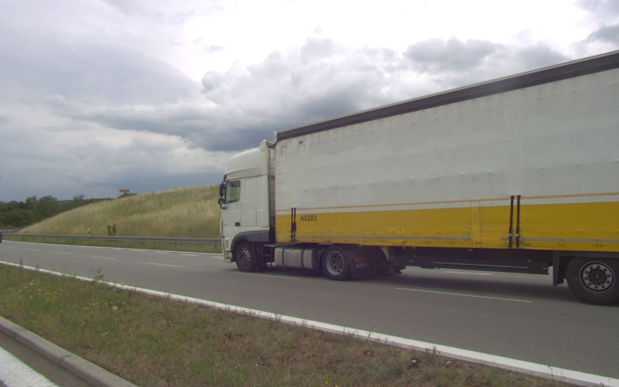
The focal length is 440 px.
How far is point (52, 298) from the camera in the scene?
820cm

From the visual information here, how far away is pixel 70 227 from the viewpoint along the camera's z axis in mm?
51540

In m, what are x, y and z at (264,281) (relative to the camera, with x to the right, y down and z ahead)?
(-1.14, 2.19, 11.11)

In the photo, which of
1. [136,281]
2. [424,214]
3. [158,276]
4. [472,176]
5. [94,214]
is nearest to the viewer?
[472,176]

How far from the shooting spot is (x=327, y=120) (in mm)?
11426

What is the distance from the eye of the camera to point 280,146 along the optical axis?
1266cm

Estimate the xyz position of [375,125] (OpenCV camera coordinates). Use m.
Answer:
(1.53, -1.54, 10.24)

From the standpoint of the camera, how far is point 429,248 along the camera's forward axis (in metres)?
9.76

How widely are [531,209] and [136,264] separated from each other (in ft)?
48.2

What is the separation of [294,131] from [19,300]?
7.35 meters

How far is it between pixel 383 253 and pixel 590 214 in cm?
431

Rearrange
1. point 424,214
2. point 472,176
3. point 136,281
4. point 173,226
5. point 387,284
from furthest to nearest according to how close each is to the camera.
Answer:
1. point 173,226
2. point 136,281
3. point 387,284
4. point 424,214
5. point 472,176

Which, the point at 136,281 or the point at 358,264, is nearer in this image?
the point at 358,264

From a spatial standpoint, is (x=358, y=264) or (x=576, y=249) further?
(x=358, y=264)

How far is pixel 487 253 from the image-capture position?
29.0 ft

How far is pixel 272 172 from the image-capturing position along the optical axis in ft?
42.1

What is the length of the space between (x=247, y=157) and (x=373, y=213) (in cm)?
520

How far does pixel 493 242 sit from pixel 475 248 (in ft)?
2.74

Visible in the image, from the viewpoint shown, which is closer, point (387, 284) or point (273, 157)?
point (387, 284)

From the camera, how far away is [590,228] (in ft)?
23.4

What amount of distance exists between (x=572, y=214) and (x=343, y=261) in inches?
214

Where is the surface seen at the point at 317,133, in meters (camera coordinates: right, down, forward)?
(0.21, -1.52, 11.54)

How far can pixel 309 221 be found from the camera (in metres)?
11.6
